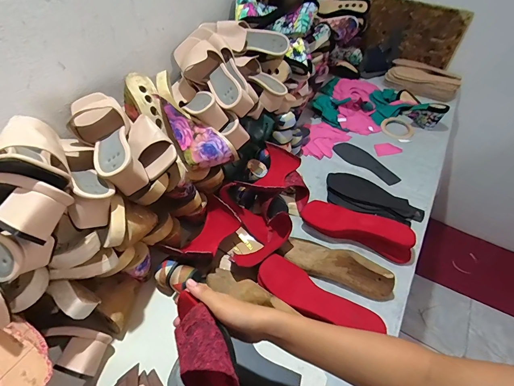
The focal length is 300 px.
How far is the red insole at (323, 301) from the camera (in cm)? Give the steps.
Opposite edges: (264, 259), (386, 333)
Physical size: about 26.3 cm
Size in the image = sqrt((386 - 264)^2 + (333 - 259)^2) = 143 px
Depth = focal length * physical size / size in the image = 300 * 26.3 / 143 = 55.2 cm
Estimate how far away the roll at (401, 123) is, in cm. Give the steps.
Opposite edges: (382, 121), (412, 136)
Physical size: about 11.1 cm
Size in the image = sqrt((412 - 382)^2 + (136 - 121)^2) = 34 px
Depth = focal length * physical size / size in the image = 300 * 11.1 / 34 = 97.9 cm
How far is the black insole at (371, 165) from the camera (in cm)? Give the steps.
Opposite edges: (335, 144), (400, 181)
Physical size: about 21.6 cm
Size in the image = sqrt((400 - 335)^2 + (181 - 144)^2) = 75 px
Depth = focal length * physical size / size in the image = 300 * 21.6 / 75 = 86.4 cm
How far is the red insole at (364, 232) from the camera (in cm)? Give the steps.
Opposite edges: (302, 208), (412, 252)
Physical size: about 26.0 cm
Size in the image = sqrt((412 - 302)^2 + (252 - 208)^2) = 118 px
Depth = focal length * physical size / size in the image = 300 * 26.0 / 118 = 66.1 cm
